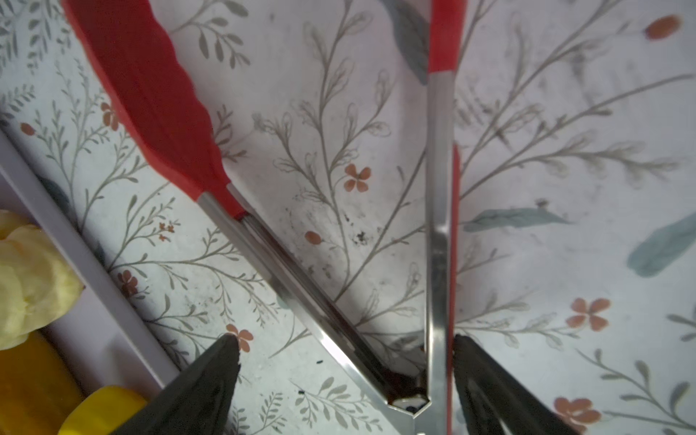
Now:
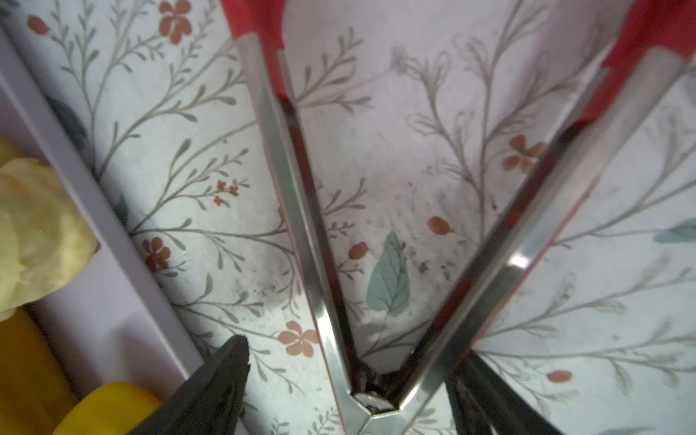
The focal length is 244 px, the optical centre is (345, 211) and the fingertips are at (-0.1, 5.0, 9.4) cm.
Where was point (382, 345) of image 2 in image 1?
[296, 336]
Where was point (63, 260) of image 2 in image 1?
[58, 295]
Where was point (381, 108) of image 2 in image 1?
[254, 157]
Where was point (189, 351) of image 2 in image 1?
[158, 357]
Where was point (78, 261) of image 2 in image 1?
[70, 295]
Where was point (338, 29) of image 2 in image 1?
[215, 107]
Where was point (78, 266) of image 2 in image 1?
[71, 298]
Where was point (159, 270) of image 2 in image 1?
[132, 295]
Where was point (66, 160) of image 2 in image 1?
[54, 222]
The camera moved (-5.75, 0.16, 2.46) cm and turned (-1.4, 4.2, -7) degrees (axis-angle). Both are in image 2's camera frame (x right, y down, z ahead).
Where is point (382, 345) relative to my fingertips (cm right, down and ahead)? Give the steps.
In image 1: (296, 336)
Lens distortion: small
Without the rotation = (296, 336) rotated by (1.4, -4.2, 7) degrees = (263, 323)
Shift in x = 263 − 382 = -119 px
Pixels from centre = 263 − 345 = -82 px
Depth = (focal length × move right − pixels from centre × move ahead) ÷ shift = (244 × (-5.75) − (-82) × 2.46) ÷ (-119) = (-1403 − (-201.72)) ÷ (-119) = -1201.28 ÷ (-119) = 10.1 cm
Right of the camera ≈ 1.5 cm
Down from the camera ≈ 5.2 cm
Offset = (right, down, depth) − fingertips = (1.5, 5.2, 10.1) − (-0.1, 5.0, 9.4) = (1.6, 0.2, 0.7) cm
Is that point where the fingertips would close? maybe
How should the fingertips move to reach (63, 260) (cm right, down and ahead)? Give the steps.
In image 1: (58, 295)
Lens distortion: small
Without the rotation = (58, 295) rotated by (1.4, -4.2, 7) degrees = (5, 256)
Shift in x = 5 − 63 = -58 px
Pixels from centre = 5 − 345 = -340 px
Depth = (focal length × move right − pixels from centre × move ahead) ÷ shift = (244 × (-5.75) − (-340) × 2.46) ÷ (-58) = (-1403 − (-836.4)) ÷ (-58) = -566.6 ÷ (-58) = 9.8 cm
Right of the camera ≈ -11.4 cm
Down from the camera ≈ 1.8 cm
Offset = (right, down, depth) − fingertips = (-11.4, 1.8, 9.8) − (-0.1, 5.0, 9.4) = (-11.3, -3.2, 0.4) cm
Is that point where the fingertips would close? no
